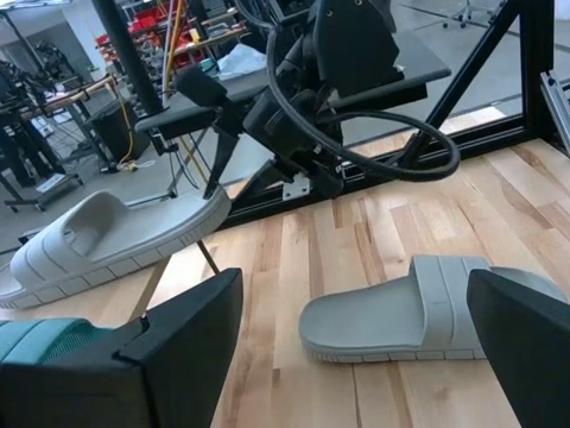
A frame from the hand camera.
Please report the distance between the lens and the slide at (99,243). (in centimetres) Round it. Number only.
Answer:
39
